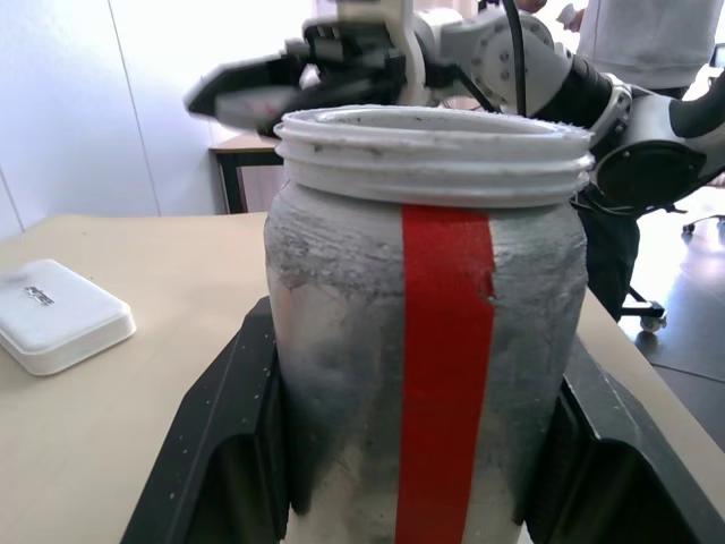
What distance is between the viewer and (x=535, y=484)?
68mm

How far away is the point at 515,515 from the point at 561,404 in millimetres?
20

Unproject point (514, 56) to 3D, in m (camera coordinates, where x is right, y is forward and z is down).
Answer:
(0.093, 0.268, -0.131)

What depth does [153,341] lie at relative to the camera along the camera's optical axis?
38.3cm

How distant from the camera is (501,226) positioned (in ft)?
0.19

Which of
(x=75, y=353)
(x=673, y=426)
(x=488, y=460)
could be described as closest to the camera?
(x=488, y=460)

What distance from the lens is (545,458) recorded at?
66mm

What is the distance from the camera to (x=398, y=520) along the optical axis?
0.06 metres

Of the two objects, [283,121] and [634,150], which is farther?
[634,150]

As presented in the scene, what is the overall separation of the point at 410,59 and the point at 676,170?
198mm

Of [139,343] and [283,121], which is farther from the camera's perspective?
[139,343]

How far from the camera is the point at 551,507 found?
0.06 meters

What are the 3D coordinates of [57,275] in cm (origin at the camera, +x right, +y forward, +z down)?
(-31.2, 45.2, 0.4)

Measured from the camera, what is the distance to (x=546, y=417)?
0.206 feet

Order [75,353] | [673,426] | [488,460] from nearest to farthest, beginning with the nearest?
[488,460] → [673,426] → [75,353]

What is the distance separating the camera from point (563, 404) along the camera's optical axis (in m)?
0.06

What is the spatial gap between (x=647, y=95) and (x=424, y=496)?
352 mm

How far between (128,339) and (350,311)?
15.41 inches

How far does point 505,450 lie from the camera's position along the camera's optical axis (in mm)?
61

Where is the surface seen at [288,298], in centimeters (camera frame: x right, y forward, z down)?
(-1.0, 6.1, 0.4)

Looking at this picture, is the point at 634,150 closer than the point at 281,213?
No

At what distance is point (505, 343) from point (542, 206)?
20 mm

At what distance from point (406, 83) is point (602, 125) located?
15.4 cm
